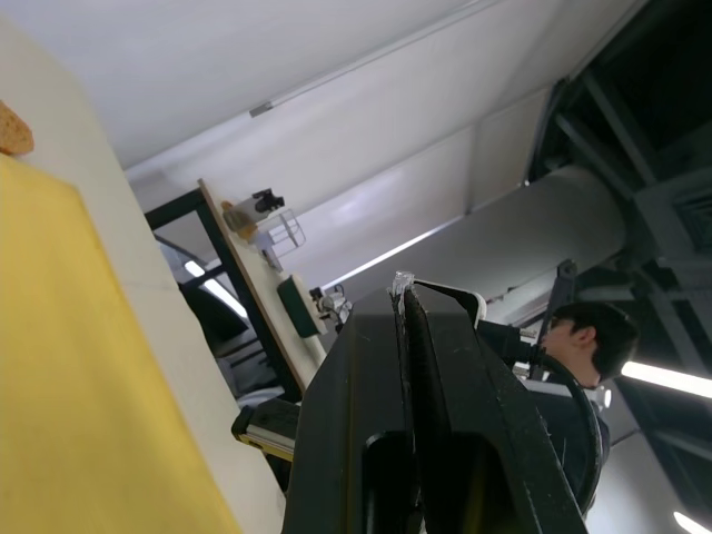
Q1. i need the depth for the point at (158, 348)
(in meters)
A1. 0.510 m.

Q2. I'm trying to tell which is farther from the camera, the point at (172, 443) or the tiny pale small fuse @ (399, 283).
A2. Looks like the point at (172, 443).

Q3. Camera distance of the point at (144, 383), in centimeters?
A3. I'd estimate 42.1 cm.

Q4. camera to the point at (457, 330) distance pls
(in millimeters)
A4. 74 mm from the camera.

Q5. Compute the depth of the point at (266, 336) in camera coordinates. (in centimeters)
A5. Close to 121.0 cm.

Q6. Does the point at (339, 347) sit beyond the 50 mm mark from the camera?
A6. Yes

